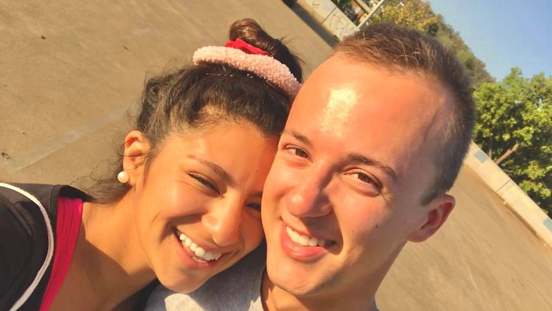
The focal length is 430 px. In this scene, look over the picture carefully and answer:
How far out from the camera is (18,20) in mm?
5402

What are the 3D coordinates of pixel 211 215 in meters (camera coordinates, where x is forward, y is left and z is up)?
(1.77, 0.26, -0.25)

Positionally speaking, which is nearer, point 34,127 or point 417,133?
point 417,133

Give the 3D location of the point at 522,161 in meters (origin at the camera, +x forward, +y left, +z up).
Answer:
(17.61, -9.99, -0.26)

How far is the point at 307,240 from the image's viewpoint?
5.48 ft

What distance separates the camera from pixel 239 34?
2.37 meters

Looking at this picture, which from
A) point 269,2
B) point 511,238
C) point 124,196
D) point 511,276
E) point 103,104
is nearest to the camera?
point 124,196

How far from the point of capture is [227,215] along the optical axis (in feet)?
5.73

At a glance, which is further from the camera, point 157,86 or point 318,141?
point 157,86

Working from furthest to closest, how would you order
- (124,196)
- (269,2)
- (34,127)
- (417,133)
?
1. (269,2)
2. (34,127)
3. (124,196)
4. (417,133)

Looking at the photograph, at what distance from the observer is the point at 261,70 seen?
2072 mm

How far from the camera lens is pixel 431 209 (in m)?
1.82

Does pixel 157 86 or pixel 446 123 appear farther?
pixel 157 86

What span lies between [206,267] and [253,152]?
1.70 feet

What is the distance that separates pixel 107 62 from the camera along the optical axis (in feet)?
19.2

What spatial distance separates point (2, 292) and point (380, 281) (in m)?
1.50

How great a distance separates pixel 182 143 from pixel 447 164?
3.65ft

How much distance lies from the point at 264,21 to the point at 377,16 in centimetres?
2223

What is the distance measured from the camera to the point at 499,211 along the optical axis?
13.5 meters

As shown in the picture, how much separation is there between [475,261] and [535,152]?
436 inches

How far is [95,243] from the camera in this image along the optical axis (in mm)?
2023

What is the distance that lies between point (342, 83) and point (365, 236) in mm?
595

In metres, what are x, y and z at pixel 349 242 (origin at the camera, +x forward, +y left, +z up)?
(1.64, -0.28, -0.33)
